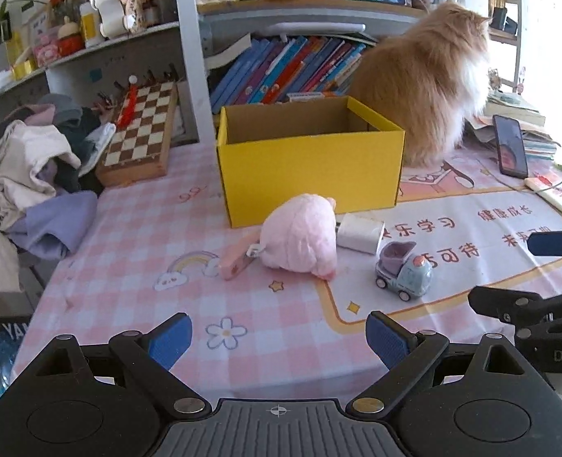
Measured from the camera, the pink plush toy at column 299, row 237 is 284 millimeters away.
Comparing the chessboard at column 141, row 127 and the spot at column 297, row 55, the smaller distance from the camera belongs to the chessboard at column 141, row 127.
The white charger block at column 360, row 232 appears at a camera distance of 341 millimeters.
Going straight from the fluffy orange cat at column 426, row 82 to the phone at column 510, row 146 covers 259 millimeters.
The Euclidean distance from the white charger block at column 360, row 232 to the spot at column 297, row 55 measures 549 millimeters.
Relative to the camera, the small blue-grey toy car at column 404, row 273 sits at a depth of 277 millimeters.
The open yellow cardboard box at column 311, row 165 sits 362 millimeters from the camera.
